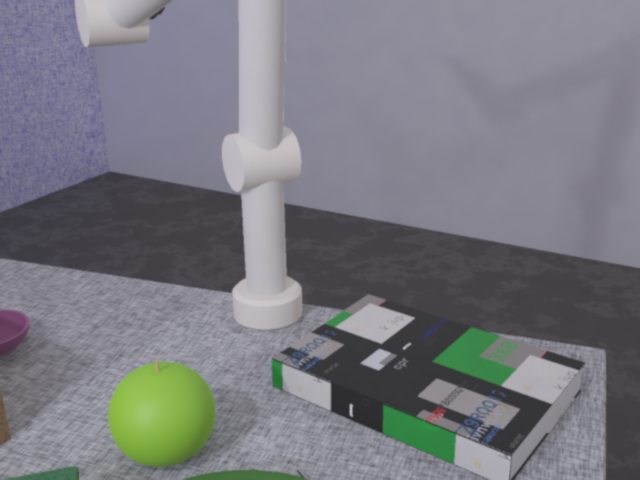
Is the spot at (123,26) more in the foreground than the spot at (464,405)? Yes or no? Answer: no
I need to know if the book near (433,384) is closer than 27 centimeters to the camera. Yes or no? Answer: no
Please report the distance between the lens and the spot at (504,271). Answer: roughly 295.1 centimeters
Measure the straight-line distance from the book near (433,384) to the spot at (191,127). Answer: roughly 334.7 centimeters
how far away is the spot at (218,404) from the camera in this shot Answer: roughly 67.8 centimeters
